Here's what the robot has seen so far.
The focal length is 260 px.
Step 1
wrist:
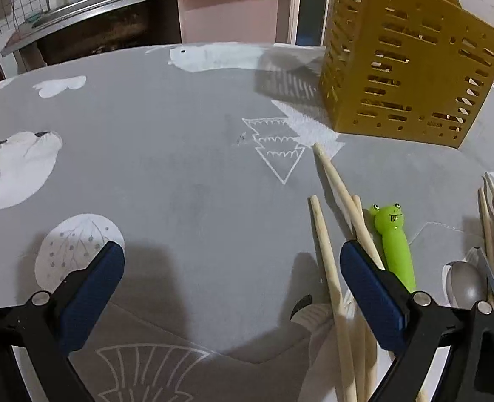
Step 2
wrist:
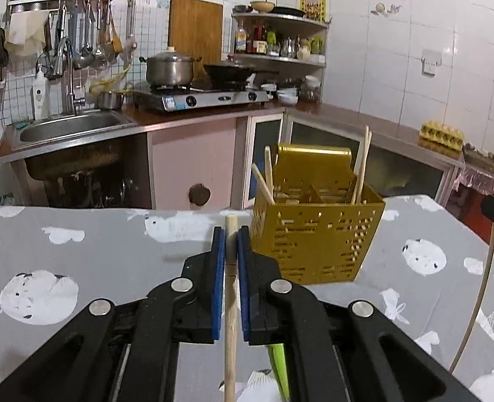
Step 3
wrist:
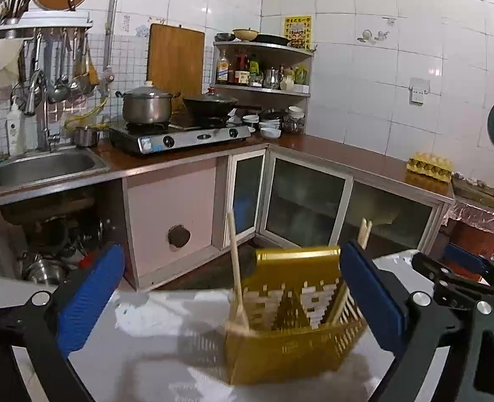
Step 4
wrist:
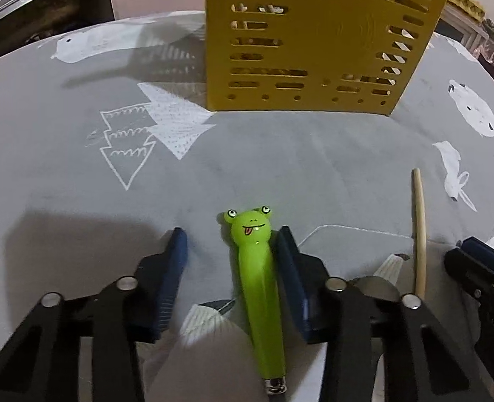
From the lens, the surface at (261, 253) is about 0.116 meters away.
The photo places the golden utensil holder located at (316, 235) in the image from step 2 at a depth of 0.299 meters.
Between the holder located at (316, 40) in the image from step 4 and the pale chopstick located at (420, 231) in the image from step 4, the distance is 0.129 meters.
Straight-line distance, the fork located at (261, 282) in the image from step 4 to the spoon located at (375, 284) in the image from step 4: 0.062 meters.
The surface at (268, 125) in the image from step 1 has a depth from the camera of 0.195 meters.
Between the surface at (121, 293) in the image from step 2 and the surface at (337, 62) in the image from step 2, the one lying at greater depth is the surface at (337, 62) in the image from step 2.
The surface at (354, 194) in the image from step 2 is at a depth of 0.349 meters.
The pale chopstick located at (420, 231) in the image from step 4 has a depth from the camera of 0.135 meters.
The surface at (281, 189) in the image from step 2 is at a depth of 0.349 meters.
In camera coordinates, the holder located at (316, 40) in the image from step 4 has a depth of 0.127 meters.
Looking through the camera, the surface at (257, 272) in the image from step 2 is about 0.087 meters away.
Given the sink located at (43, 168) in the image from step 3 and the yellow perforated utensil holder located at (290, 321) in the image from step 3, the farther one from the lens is the sink.
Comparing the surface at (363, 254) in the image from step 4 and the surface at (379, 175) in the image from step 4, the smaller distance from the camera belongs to the surface at (363, 254) in the image from step 4.
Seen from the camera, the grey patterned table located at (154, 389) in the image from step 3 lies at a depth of 0.249 meters.
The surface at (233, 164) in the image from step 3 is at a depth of 1.383 meters.
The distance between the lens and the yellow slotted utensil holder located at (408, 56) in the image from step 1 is 0.140 meters.
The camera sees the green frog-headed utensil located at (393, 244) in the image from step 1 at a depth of 0.133 meters.
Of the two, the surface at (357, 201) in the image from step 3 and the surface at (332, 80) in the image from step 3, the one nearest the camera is the surface at (357, 201) in the image from step 3.
